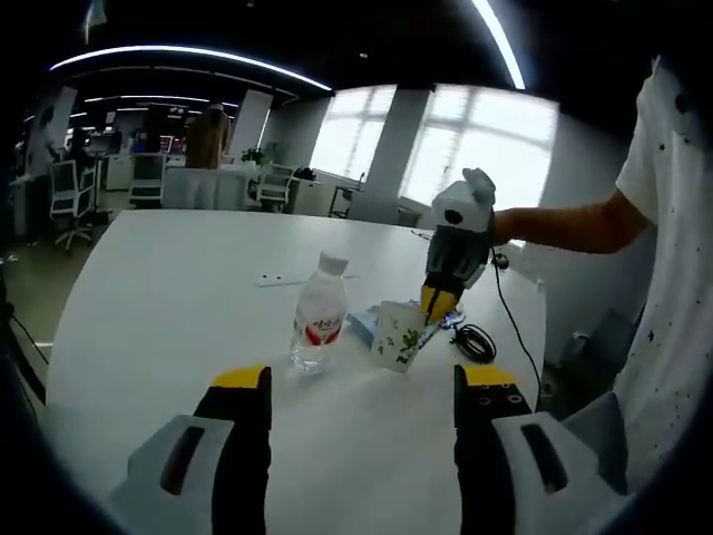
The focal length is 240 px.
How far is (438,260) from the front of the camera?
303 mm

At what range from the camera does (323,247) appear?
795mm

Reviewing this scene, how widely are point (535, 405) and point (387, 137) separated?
11.440ft

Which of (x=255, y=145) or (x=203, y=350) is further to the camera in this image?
(x=255, y=145)

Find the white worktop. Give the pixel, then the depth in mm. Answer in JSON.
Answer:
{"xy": [167, 302], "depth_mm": 303}

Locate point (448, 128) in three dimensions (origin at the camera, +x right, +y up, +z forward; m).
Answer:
(1.081, 1.717, 2.469)

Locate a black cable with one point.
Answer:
(477,341)

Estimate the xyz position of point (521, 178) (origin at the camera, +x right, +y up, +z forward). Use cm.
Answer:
(167.3, 90.1, 193.4)

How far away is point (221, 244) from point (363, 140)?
353.8 cm

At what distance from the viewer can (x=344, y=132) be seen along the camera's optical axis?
376.9 cm

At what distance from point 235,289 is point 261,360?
193 millimetres

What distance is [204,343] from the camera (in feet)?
0.89

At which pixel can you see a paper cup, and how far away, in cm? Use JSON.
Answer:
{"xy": [398, 334], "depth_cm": 31.4}

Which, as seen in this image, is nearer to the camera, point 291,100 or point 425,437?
point 425,437

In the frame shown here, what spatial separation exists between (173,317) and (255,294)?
17.8 cm

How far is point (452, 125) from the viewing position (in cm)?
241.9

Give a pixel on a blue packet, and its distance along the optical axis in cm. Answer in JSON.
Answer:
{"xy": [362, 323], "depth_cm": 41.3}

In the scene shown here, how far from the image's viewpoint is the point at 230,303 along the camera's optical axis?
377mm

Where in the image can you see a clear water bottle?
(319, 314)

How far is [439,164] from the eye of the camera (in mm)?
2617

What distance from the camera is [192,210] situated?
0.76 metres

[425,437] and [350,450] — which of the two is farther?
[425,437]
